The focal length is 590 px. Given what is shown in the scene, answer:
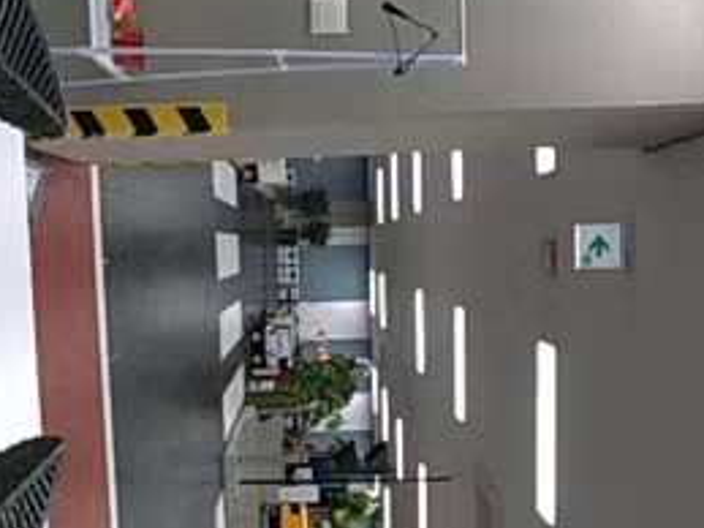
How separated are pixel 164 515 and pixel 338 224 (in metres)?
7.783

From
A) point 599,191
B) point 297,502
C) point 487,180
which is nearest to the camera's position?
point 599,191

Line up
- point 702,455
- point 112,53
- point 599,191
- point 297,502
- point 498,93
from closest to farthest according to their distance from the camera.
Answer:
point 112,53
point 498,93
point 702,455
point 599,191
point 297,502

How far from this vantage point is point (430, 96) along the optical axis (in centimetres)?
205.6

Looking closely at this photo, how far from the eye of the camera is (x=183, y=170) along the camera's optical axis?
5.062 metres

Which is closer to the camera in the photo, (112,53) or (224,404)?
(112,53)

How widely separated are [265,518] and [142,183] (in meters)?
6.952

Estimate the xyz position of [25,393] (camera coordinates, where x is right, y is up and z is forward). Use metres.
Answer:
(-0.316, -0.125, 0.538)

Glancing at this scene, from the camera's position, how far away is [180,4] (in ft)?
6.536

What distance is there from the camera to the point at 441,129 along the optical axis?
2.333 metres

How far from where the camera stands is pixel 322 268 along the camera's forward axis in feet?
37.051

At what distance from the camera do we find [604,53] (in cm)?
208.7

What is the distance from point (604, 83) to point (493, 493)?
438.1 centimetres

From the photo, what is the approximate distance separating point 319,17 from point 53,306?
5.273 feet

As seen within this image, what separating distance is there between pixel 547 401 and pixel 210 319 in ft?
11.255

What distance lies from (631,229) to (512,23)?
1490mm

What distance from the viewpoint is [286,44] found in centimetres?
202.2

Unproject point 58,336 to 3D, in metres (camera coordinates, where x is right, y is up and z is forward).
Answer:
(-1.296, -0.317, 2.477)

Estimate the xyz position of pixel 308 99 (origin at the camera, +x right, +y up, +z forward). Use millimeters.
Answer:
(-154, 562, 2032)

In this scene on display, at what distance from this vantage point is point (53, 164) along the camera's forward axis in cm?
248.3

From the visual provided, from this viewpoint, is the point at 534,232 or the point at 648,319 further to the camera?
the point at 534,232

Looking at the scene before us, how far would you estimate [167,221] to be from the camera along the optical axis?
4.427 meters

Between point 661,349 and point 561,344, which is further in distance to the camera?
point 561,344
